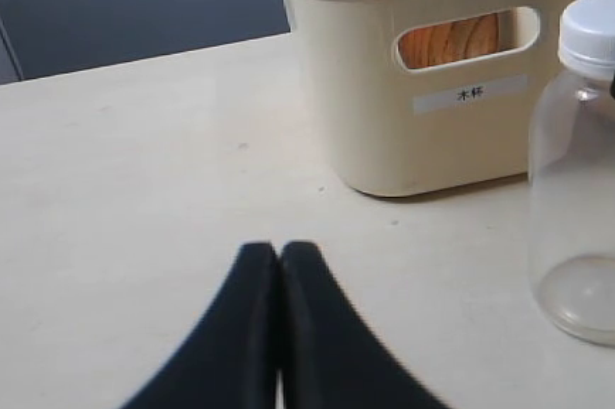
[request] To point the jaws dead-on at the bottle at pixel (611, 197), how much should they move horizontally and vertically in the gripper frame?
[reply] right: 14.7 centimetres, then down: 7.1 centimetres
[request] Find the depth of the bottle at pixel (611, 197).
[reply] 30.7 centimetres
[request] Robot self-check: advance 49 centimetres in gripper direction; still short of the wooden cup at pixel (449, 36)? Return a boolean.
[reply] false
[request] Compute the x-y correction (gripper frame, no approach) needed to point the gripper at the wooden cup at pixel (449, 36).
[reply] right: 12.8 centimetres, then down: 5.4 centimetres
